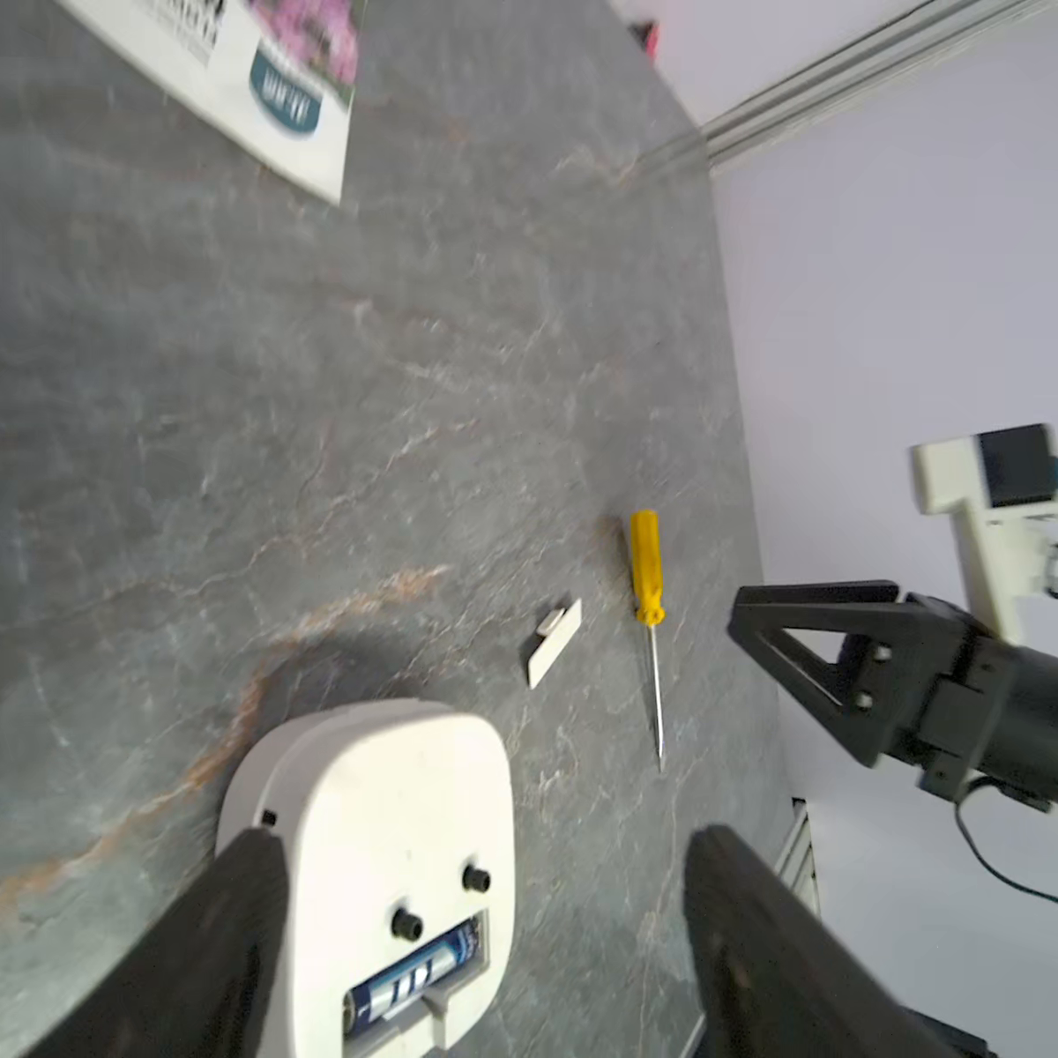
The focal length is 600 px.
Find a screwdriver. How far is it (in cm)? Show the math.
Location: (642, 534)
Edge pixels: (642, 511), (662, 769)
Size in pixels = √((662 − 642)² + (769 − 511)²) = 259 px
Real size ≈ 15.9 cm
Distance = focal length × real size ÷ size in pixels = 600 × 15.9 ÷ 259 = 36.8 cm
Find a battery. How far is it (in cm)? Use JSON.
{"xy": [425, 967], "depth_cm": 17.0}
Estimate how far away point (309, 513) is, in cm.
20.0
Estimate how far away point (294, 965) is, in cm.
13.8
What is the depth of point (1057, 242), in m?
0.512
